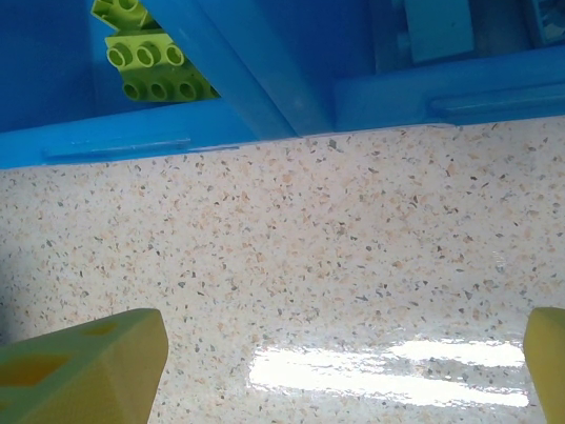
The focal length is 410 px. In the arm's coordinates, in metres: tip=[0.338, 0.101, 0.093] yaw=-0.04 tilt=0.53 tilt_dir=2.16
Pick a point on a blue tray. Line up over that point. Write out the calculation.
Blue tray: pixel (275, 77)
Going straight down, the gripper lands at: (408, 250)
Gap right in the image ≈ -0.018 m
Gap up in the image ≈ 0.057 m
Image right, in the arm's axes = (cos(yaw), sin(yaw)) = (cos(-0.04), sin(-0.04)) = (0.999, -0.040)
Image up, in the arm's axes = (-sin(yaw), cos(yaw)) = (0.040, 0.999)
Move = gap right × image right + gap up × image up = -0.018 × (0.999, -0.040) + 0.057 × (0.040, 0.999) = (-0.016, 0.058) m
Target = tip + move = (0.338, 0.101) + (-0.016, 0.058) = (0.322, 0.159) m
Distance to move = √((-0.016)² + 0.058²) = 0.060 m
Lined up before the move (within 0.02 m)? 0.060 ≥ 0.02, so no
